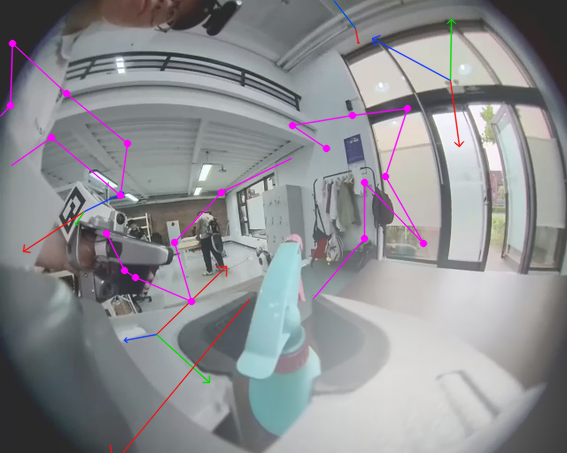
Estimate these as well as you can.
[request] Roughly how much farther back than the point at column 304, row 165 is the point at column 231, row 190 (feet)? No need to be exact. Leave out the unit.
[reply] 9
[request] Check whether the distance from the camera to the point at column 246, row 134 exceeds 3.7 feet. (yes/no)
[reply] yes
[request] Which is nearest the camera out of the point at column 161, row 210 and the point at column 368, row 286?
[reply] point at column 368, row 286
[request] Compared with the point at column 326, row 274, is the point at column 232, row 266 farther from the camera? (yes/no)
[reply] yes
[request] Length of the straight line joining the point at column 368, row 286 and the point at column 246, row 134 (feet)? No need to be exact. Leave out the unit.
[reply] 9
